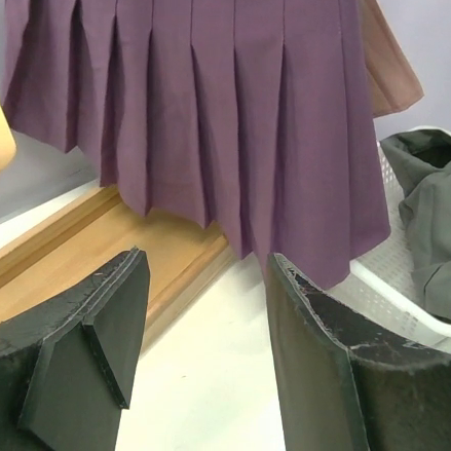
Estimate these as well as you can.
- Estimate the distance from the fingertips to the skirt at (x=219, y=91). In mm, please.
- Approximately 323 mm.
